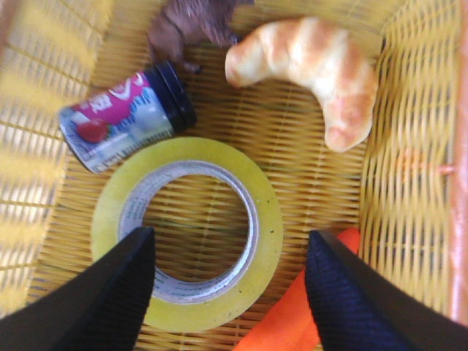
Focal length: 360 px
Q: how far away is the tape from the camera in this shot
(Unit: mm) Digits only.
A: 261
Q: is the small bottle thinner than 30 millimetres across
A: no
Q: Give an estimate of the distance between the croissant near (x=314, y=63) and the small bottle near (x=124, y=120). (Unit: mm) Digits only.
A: 130
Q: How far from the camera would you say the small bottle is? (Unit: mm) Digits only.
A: 226
